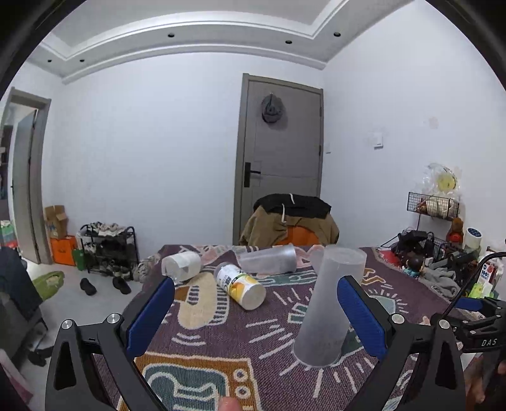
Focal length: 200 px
[request] I'm curious how wide the yellow-labelled can is. In centimetres, please.
[reply] It measures about 6 cm.
[request] what depth is the tall frosted plastic cup at
In centimetres, please.
[reply] The tall frosted plastic cup sits about 21 cm away.
[request] Give me the range from the camera to the yellow-labelled can. In centimetres, please.
[reply] I'd estimate 37 cm.
